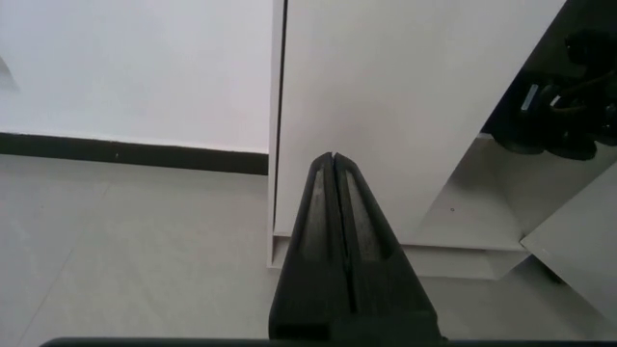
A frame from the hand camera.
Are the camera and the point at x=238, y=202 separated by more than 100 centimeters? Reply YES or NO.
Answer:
NO
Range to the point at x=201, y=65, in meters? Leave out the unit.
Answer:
0.640
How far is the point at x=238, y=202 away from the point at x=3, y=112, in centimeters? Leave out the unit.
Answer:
57.9
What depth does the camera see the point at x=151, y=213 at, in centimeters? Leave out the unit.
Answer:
73.5
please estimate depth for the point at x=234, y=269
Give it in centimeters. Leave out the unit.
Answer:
67.8
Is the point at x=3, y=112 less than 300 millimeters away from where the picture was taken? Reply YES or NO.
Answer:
NO
